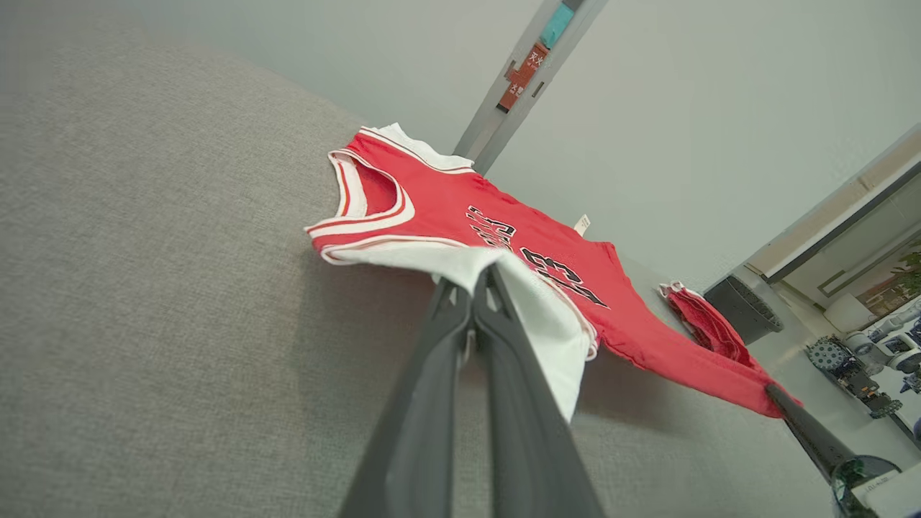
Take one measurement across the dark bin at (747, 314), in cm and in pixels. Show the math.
Actual size: about 22.7 cm
Edge pixels: (719, 283), (765, 334)
Size in the image = sqrt((765 - 719)^2 + (334 - 283)^2) = 69 px
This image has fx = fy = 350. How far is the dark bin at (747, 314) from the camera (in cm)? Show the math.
Distance = focal length * actual size / size in the image = 350 * 22.7 / 69 = 115.1 cm
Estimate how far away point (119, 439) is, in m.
0.140
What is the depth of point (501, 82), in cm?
72.8
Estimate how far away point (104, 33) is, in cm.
30.9
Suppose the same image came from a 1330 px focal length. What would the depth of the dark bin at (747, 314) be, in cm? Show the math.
Distance = focal length * actual size / size in the image = 1330 * 22.7 / 69 = 437.6 cm
